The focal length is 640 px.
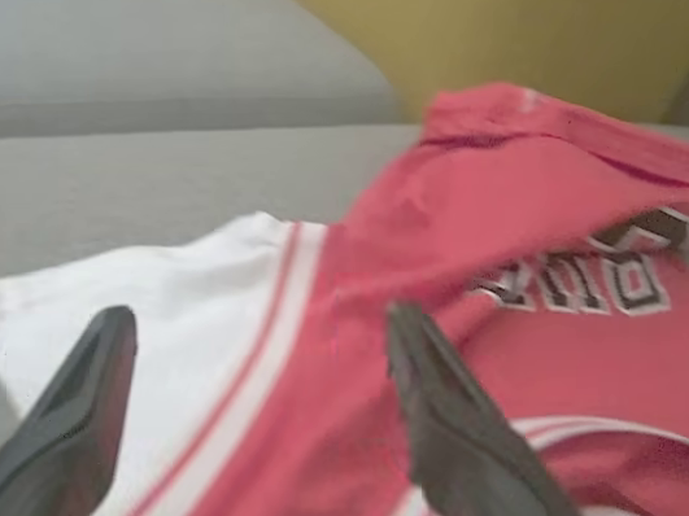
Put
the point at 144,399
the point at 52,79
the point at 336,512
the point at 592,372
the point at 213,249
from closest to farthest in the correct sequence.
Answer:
the point at 336,512
the point at 144,399
the point at 592,372
the point at 213,249
the point at 52,79

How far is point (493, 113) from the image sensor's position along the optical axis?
380 millimetres

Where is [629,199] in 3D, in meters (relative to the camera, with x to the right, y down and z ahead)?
(0.127, -0.026, 0.303)

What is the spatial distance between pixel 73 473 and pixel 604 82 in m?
0.749

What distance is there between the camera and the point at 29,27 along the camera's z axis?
573 mm

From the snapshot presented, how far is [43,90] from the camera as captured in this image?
52.0cm

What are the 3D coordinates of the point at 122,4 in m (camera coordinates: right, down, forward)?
(-0.237, -0.274, 0.659)

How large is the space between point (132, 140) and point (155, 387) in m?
0.227

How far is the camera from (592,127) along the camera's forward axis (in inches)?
14.62

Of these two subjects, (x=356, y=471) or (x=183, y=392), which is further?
(x=183, y=392)

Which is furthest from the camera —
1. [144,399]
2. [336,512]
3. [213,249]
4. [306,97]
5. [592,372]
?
[306,97]

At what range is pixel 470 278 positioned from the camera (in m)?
0.263

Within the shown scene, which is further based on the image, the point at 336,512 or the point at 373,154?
the point at 373,154

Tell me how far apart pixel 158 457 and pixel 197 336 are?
58mm

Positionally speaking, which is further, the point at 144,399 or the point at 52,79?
the point at 52,79

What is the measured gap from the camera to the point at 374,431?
204 millimetres

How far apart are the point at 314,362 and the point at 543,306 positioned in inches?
4.06

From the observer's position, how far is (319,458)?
19.0 centimetres

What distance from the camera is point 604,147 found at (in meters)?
0.372

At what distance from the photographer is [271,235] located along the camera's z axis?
0.273 m

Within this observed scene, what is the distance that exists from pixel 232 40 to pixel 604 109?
0.415m

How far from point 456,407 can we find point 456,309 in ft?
0.553

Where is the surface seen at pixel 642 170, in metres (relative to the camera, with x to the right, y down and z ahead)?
(0.162, -0.048, 0.370)
